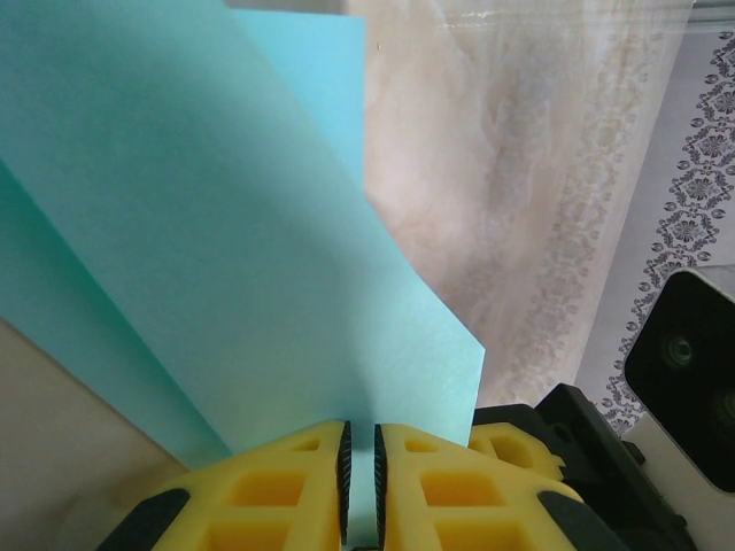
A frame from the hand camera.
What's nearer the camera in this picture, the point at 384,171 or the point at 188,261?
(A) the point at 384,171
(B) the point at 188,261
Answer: B
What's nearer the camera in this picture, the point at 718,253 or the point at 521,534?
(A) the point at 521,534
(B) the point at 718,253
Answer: A
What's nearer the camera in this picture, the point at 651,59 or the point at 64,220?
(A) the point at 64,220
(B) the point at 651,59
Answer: A
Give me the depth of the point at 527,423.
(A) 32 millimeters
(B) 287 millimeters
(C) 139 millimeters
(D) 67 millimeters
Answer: C
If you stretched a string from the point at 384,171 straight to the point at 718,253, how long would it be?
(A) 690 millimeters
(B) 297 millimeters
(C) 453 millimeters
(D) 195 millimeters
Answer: A
